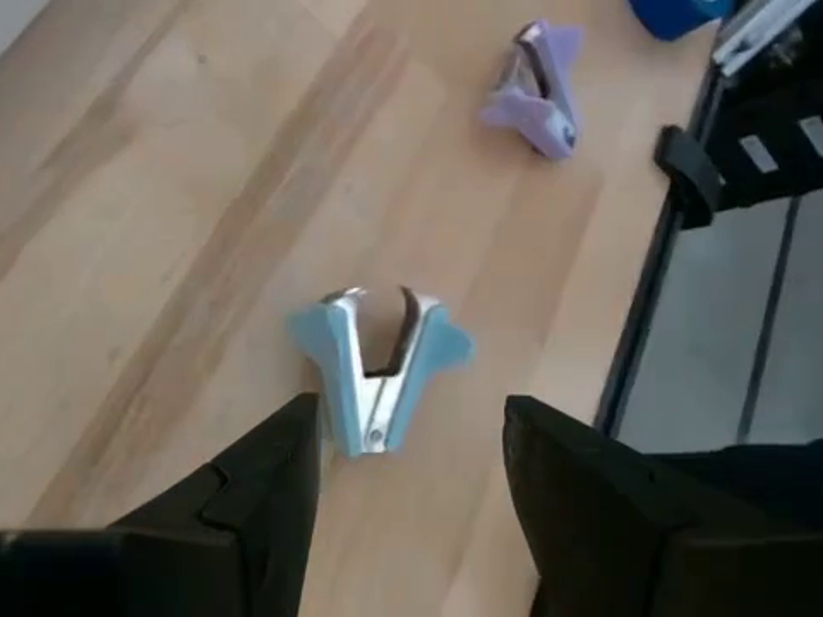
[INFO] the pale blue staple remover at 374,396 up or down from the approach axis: down
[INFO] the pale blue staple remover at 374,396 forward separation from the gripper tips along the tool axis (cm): 5.8
